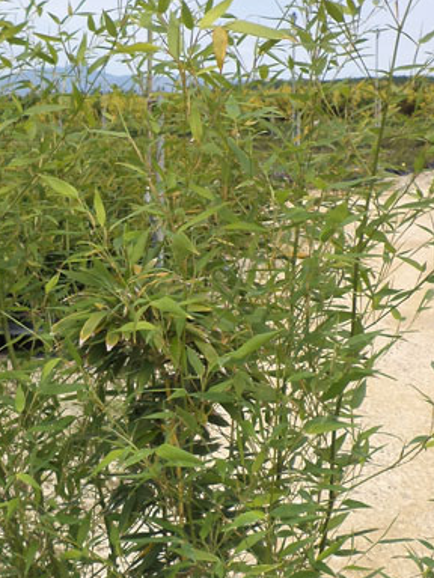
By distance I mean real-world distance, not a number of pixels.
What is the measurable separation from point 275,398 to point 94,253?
0.34 m

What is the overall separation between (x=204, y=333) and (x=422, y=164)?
0.43 metres

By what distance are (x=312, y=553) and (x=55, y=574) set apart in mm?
458

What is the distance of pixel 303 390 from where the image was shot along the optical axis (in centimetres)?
155

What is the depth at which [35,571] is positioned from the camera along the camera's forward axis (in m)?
1.76

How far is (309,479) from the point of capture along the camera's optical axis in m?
1.65

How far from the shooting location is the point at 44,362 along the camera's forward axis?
1482mm

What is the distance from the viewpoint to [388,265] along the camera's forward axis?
1.63 meters

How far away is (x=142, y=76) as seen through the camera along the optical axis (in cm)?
175

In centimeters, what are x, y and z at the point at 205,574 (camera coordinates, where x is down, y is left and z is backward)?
(48, 2, -169)

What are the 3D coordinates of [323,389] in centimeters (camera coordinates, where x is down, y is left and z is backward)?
(15, -16, -154)

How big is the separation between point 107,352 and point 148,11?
591 mm

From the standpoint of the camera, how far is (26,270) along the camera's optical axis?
1772 millimetres

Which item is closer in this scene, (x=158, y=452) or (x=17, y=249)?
(x=158, y=452)

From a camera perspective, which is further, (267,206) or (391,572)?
(391,572)

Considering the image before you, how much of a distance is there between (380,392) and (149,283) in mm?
4506

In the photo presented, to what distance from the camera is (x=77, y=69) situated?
72.5 inches

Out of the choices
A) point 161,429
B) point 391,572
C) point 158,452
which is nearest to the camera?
point 158,452

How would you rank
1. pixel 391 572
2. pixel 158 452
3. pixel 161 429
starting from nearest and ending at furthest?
pixel 158 452, pixel 161 429, pixel 391 572

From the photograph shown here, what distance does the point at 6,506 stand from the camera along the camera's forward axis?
4.90ft

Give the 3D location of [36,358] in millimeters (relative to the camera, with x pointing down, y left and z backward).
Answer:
(118, 301, -1654)

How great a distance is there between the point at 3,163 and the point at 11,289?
0.22m

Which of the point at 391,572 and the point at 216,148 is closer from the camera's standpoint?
the point at 216,148
